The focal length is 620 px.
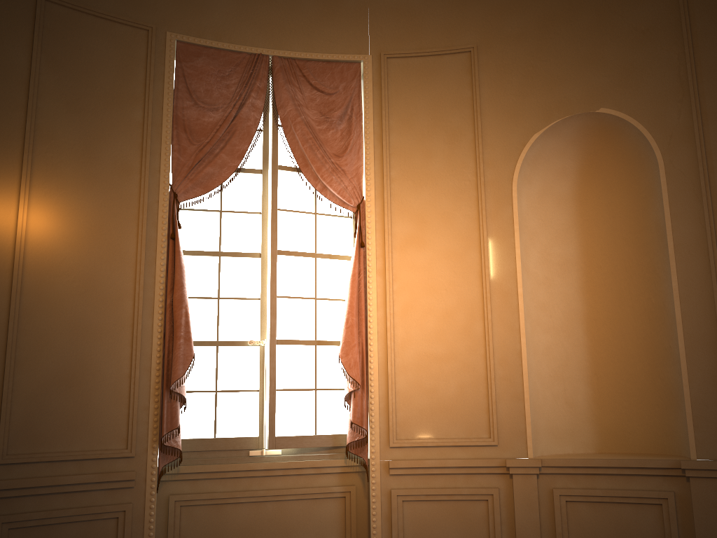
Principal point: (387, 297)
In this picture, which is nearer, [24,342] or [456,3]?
[24,342]

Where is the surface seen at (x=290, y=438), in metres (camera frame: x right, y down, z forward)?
(-0.63, 0.93, 4.09)

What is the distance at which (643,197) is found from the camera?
421 centimetres

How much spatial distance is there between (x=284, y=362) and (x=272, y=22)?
8.03 ft

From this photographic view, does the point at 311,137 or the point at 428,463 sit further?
the point at 311,137

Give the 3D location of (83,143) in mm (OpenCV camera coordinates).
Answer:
(-1872, -952, 3829)

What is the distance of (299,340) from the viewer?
424cm

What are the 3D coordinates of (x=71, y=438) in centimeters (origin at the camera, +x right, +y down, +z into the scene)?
(-180, 80, 353)

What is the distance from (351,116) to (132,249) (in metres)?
1.76

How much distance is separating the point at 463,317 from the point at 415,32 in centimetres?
215

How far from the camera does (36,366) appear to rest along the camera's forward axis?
3.49 m

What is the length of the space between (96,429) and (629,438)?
3352 millimetres

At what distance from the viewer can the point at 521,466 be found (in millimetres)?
3867

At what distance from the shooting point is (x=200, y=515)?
398cm

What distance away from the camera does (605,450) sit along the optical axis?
4203mm

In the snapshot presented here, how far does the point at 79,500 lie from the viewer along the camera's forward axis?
11.5ft

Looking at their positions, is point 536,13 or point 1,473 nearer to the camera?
point 1,473

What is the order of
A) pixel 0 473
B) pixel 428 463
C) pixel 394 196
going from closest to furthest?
1. pixel 0 473
2. pixel 428 463
3. pixel 394 196

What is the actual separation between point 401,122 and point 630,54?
5.19ft

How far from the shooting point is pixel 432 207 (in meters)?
4.33

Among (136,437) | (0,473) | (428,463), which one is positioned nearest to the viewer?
(0,473)

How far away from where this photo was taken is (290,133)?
4.38 meters

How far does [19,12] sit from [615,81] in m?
3.75
